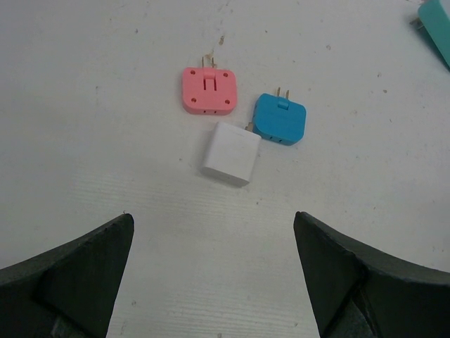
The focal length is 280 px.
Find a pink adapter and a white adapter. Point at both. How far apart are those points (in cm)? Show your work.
Pink adapter: at (209, 91), depth: about 32.1 cm
White adapter: at (230, 153), depth: about 29.4 cm
Offset in the image plane: about 7.8 cm
Depth offset = 32.1 - 29.4 = 2.7 cm
Distance = sqrt(offset in the image plane^2 + depth offset^2) = sqrt(7.8^2 + 2.7^2) = 8.3 cm
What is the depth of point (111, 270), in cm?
11.7
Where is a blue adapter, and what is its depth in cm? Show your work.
Location: (280, 118)
Opposite edges: (254, 108), (305, 123)
Size in the image = sqrt((305 - 254)^2 + (123 - 108)^2) = 53 px
True size: about 6.7 cm
Depth = focal length * true size / size in the image = 280 * 6.7 / 53 = 35.4 cm
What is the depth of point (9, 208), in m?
0.259
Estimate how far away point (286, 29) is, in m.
0.389
